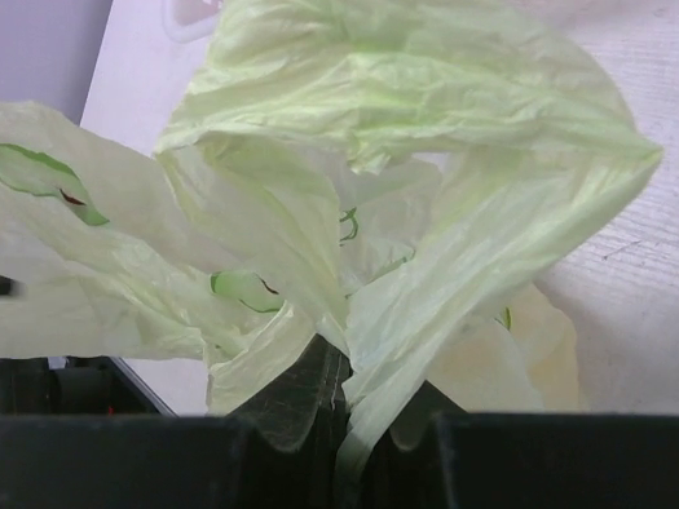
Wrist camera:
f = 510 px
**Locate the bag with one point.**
(383, 109)

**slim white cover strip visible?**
No

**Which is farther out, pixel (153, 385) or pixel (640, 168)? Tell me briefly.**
Pixel (153, 385), I'd say.

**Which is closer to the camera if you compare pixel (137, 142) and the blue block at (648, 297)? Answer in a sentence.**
I can't find the blue block in this picture.

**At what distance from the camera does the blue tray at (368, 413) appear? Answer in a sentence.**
I don't see the blue tray anywhere in the frame.

